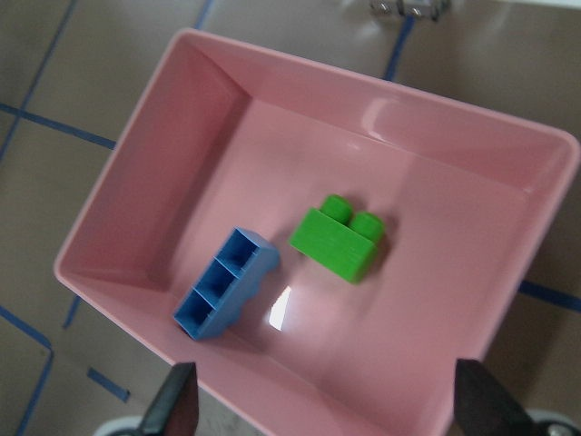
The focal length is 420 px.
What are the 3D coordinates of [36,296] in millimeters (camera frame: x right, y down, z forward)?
(-306, 94, 504)

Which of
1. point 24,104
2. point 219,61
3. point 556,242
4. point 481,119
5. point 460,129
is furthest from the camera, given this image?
point 24,104

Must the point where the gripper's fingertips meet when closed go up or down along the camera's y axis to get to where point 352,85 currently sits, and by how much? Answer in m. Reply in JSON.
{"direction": "up", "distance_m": 0.154}

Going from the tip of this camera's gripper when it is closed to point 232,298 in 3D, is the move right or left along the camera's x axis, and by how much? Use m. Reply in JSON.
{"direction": "left", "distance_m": 0.062}

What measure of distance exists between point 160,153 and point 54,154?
0.231 meters

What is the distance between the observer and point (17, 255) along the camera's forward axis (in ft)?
1.744

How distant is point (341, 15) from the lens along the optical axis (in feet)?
1.409

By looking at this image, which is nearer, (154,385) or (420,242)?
(420,242)

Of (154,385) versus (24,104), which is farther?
(24,104)

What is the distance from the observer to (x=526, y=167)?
296 millimetres

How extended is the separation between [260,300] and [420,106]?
222mm

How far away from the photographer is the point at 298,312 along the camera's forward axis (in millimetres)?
381

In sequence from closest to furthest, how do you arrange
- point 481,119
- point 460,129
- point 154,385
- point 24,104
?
point 481,119 < point 460,129 < point 154,385 < point 24,104

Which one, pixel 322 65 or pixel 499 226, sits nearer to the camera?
pixel 322 65

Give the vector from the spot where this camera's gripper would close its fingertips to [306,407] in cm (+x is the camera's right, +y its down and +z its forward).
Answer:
(-0.1, 8.6, 16.0)

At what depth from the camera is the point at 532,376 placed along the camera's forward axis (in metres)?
0.307

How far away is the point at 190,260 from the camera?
0.432m

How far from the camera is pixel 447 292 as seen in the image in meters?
0.337

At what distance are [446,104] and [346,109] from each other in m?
0.101

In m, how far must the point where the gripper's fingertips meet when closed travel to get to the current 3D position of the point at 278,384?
0.195

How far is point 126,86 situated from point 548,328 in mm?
510

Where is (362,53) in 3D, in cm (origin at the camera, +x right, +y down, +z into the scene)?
(6.8, -16.1, 41.2)

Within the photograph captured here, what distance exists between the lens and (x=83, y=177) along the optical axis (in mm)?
517

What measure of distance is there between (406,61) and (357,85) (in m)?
0.119

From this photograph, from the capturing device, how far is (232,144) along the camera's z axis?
0.443 m

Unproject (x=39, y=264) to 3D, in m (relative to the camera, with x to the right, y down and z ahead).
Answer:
(-0.309, 0.057, 0.514)

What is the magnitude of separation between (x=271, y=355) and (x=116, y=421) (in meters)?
0.186
